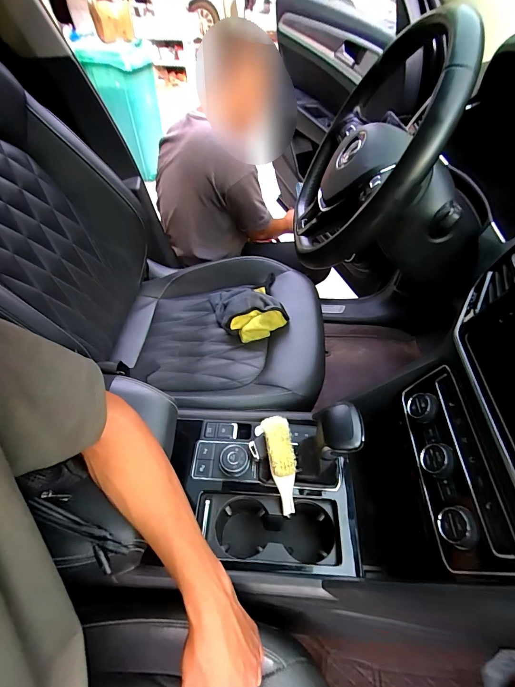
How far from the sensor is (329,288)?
4.523ft

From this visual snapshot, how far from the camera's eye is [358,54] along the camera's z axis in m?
0.859

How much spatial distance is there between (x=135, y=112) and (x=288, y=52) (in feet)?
4.281

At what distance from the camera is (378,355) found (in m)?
1.170

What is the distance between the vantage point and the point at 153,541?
0.375 meters

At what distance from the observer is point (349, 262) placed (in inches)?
54.80

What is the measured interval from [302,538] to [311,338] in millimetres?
411

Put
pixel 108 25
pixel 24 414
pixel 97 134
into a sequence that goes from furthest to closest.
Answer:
pixel 108 25
pixel 97 134
pixel 24 414

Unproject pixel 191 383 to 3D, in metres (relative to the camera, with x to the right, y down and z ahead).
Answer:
(-0.150, 0.090, 0.755)

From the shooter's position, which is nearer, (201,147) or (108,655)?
(108,655)

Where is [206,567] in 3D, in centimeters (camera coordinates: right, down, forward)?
(-5.6, 24.8, 37.2)

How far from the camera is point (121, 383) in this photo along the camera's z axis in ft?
1.716

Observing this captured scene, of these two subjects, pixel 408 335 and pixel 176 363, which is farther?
pixel 408 335

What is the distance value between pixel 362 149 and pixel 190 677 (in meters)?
0.676

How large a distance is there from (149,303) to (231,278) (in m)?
0.241

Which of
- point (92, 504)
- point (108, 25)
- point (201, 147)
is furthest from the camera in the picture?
point (108, 25)

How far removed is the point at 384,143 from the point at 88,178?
0.615 metres

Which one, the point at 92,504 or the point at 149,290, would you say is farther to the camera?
the point at 149,290

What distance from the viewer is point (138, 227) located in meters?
0.853

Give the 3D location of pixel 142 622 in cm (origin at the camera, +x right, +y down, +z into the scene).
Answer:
(-15.1, 36.6, 43.9)

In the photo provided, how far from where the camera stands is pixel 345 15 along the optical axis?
754 mm

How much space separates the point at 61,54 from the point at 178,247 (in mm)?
549

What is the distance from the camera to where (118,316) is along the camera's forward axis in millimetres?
831
